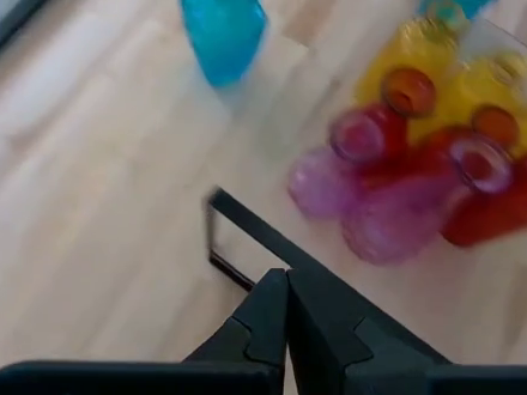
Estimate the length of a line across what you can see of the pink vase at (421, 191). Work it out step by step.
Physical size ≈ 4.6 cm
Edge pixels: (409, 173), (443, 224)
Apparent size = √((443 − 409)² + (224 − 173)²) = 61 px
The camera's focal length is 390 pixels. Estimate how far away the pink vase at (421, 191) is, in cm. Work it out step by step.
Depth = focal length × physical size ÷ apparent size = 390 × 4.6 ÷ 61 = 29.4 cm
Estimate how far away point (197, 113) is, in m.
0.42
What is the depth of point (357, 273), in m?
0.39
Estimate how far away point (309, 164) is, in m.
0.32
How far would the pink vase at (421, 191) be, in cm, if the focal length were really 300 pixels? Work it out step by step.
Depth = focal length × physical size ÷ apparent size = 300 × 4.6 ÷ 61 = 22.6 cm
